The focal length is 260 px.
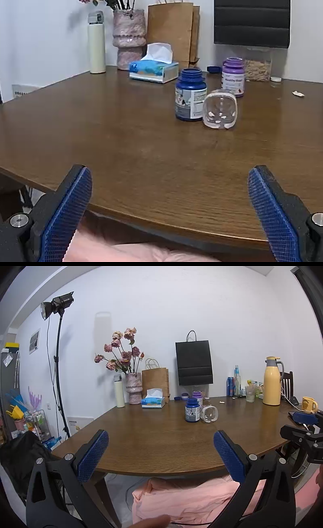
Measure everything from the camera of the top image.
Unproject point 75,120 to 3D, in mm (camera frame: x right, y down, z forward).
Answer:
(-184, -20, 541)

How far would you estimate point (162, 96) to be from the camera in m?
0.68

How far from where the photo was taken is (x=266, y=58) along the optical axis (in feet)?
2.91

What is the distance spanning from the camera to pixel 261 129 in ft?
1.60

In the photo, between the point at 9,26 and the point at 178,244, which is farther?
the point at 9,26

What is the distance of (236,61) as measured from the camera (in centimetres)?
65.0

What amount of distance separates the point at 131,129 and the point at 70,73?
2.954 ft

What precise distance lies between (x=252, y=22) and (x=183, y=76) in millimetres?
409

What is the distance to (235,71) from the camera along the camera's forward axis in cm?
64.7

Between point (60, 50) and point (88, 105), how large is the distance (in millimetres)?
763

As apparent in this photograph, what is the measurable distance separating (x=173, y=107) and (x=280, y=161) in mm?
296

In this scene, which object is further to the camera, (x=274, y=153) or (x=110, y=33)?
(x=110, y=33)

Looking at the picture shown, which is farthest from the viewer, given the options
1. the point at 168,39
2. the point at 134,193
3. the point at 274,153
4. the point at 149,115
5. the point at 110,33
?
the point at 110,33

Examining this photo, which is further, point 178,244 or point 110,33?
point 110,33

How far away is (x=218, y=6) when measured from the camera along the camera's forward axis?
2.554 feet

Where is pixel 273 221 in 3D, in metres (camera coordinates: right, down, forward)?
(0.041, 0.035, 0.088)

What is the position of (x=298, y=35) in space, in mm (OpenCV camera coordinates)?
(502, -337, 812)

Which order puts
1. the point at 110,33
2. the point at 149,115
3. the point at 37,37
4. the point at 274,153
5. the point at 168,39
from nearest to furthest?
1. the point at 274,153
2. the point at 149,115
3. the point at 168,39
4. the point at 110,33
5. the point at 37,37

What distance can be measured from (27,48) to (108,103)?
1.00m

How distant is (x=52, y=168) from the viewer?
371mm

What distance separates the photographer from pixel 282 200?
88 mm

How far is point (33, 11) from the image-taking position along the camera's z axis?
46.93 inches

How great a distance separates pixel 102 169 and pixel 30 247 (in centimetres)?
30.6
